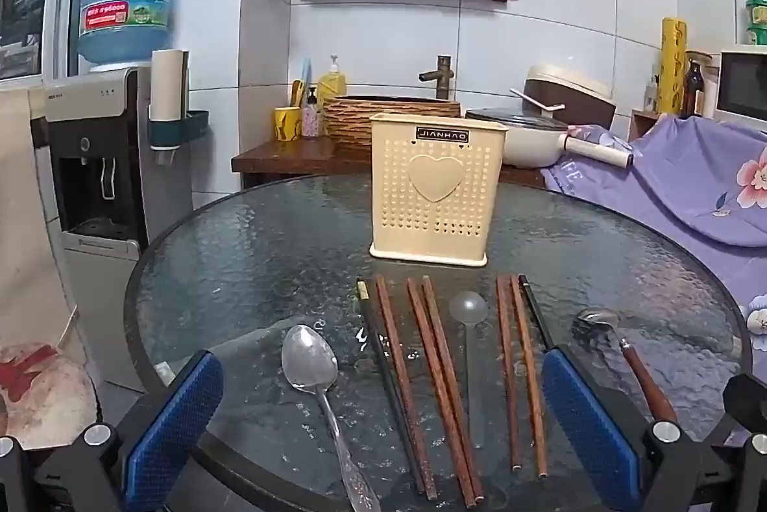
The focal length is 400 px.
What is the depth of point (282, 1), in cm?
115.0
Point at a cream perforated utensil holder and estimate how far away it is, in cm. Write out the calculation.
Position in the image: (438, 189)
Edge pixels: (426, 261), (439, 117)
Size in the image = √((439 − 426)² + (261 − 117)²) = 145 px
Actual size ≈ 16.0 cm
Depth = focal length × actual size / size in the image = 400 × 16.0 / 145 = 44.1 cm
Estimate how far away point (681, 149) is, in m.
0.897
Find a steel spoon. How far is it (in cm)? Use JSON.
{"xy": [320, 390], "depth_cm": 24.6}
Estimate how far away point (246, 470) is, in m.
0.181
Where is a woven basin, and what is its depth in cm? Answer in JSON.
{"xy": [348, 123], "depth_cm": 97.7}
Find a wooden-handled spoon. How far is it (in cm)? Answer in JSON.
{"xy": [631, 358], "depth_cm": 26.0}
